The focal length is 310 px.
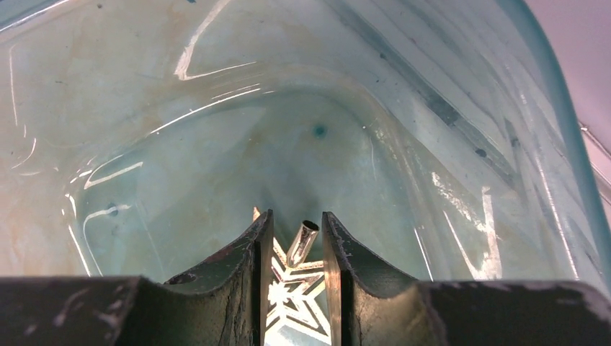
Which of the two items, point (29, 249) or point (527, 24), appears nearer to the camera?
point (527, 24)

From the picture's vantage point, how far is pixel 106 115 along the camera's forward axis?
0.171 meters

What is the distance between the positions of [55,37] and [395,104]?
0.185 metres

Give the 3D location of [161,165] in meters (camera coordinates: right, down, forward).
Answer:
(-0.080, -0.005, 0.172)

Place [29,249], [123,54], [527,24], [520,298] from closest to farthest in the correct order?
[520,298], [527,24], [123,54], [29,249]

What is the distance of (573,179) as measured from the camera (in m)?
0.151

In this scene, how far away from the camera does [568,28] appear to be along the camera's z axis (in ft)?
0.464

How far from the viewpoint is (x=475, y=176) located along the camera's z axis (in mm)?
155

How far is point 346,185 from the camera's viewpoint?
0.163 m

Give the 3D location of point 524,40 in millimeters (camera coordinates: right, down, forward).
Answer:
(102, -63, 144)

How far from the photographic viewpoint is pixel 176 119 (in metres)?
0.167

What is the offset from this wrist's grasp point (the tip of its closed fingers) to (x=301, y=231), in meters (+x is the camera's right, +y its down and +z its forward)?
(0.002, 0.010, 0.018)

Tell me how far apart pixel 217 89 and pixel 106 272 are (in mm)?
131

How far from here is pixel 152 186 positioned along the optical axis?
175 mm

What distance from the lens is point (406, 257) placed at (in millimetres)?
165

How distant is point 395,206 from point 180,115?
0.124 metres

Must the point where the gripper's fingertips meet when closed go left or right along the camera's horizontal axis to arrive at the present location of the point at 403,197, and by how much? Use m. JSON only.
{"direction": "right", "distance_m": 0.054}

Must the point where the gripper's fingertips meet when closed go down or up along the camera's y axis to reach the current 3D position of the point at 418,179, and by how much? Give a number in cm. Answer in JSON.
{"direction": "up", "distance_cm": 1.8}

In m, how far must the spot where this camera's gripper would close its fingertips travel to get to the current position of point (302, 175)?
0.026

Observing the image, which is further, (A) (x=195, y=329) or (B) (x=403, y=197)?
(B) (x=403, y=197)

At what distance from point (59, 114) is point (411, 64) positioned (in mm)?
193

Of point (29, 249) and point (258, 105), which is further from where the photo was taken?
point (29, 249)

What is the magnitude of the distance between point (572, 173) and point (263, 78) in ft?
0.525

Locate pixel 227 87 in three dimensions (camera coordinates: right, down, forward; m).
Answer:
(-0.041, -0.045, 0.161)

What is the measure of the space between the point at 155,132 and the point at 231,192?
53mm

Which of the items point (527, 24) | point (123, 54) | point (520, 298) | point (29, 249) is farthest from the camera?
point (29, 249)

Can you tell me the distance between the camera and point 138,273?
0.186 m
